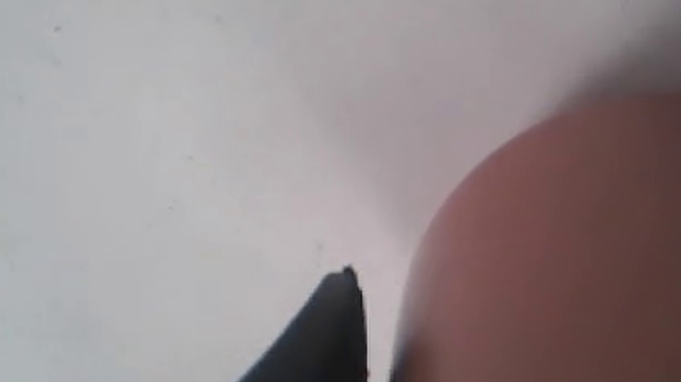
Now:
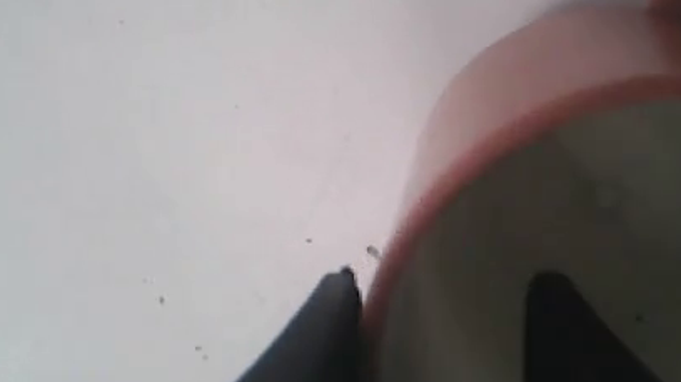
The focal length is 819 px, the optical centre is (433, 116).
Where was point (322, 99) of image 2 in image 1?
[286, 200]
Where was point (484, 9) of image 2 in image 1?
[498, 85]
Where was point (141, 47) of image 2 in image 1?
[44, 134]
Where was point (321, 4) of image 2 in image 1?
[281, 78]
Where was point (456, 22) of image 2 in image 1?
[460, 102]
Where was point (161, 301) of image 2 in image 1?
out of view
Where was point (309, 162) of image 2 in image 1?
[270, 280]
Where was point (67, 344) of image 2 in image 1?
out of view
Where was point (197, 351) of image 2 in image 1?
out of view
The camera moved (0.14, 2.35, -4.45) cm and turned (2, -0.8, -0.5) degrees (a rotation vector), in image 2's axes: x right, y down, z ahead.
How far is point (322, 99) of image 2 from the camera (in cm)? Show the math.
In image 1: (286, 200)
Lens distortion: small
Without the rotation = (286, 200) rotated by (-2, 0.8, 0.5) degrees = (296, 228)
Shift in y = 228 - 99 = 129 px
Pixels from centre = 228 - 116 = 112 px
Depth = (focal length * move down - pixels from centre * move ahead) / shift = (819 * 2.35 - 112 * (-4.45)) / 129 = (1924.65 - (-498.4)) / 129 = 2423.05 / 129 = 18.8 cm
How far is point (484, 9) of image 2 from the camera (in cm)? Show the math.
In image 1: (498, 85)
Lens distortion: small
Without the rotation = (498, 85) rotated by (-2, 0.8, 0.5) degrees = (510, 114)
Shift in y = 114 - 9 = 105 px
Pixels from centre = 114 - 116 = -2 px
Depth = (focal length * move down - pixels from centre * move ahead) / shift = (819 * 2.35 - (-2) * (-4.45)) / 105 = (1924.65 - 8.9) / 105 = 1915.75 / 105 = 18.2 cm
